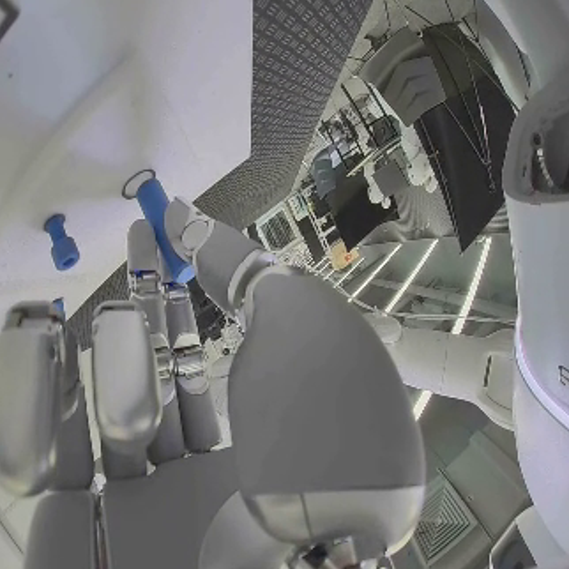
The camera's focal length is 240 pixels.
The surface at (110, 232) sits 13.3 cm from the camera.
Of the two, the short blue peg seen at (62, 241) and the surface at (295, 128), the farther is the surface at (295, 128).
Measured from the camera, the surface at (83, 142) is 6.5 cm away.
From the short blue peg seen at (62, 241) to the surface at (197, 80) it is 8.9 cm.
